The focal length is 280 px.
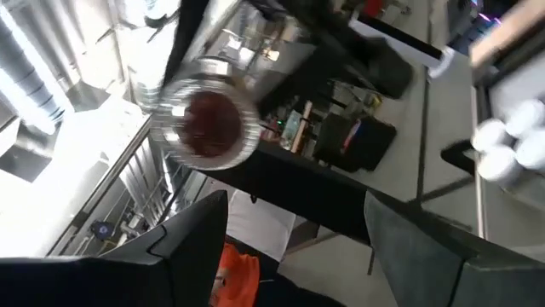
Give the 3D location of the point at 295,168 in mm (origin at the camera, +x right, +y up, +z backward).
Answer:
(126, -77, -1684)

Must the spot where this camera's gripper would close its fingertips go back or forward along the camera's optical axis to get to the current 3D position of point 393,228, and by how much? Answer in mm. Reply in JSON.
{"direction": "back", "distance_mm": 25}

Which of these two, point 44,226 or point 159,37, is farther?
point 159,37

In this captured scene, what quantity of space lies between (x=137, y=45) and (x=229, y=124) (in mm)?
3497

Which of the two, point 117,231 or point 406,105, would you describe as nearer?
point 406,105

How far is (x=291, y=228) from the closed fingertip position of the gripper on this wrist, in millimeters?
4203

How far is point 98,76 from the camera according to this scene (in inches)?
116.44

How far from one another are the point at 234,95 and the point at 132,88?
150.12 inches

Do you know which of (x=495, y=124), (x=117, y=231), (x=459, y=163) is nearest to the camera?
(x=495, y=124)

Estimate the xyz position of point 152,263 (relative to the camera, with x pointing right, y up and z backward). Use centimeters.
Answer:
(-2.4, -2.1, -5.5)

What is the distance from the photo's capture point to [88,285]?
35mm

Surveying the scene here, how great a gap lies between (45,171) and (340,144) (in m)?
2.83

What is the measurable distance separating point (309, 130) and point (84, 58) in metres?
2.70

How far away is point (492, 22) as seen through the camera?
4.550 ft

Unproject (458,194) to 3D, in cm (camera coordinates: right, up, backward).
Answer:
(113.3, -23.5, -168.1)

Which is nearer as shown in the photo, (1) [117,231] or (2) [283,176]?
(2) [283,176]

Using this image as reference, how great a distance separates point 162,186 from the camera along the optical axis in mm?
4121

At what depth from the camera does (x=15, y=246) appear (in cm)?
215.3

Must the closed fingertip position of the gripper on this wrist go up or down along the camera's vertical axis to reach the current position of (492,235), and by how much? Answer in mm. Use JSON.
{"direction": "down", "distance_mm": 78}

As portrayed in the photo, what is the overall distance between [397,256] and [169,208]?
4497 millimetres

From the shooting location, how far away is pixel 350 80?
15.9cm

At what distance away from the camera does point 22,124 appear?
2.29m

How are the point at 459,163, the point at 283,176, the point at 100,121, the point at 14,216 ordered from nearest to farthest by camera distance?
the point at 459,163 → the point at 283,176 → the point at 14,216 → the point at 100,121

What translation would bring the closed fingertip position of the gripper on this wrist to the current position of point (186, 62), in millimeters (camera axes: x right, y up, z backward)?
(-51, 63, -20)

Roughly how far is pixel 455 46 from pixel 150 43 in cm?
289.1

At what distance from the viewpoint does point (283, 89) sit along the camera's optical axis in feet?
0.49

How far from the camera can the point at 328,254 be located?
3.21m
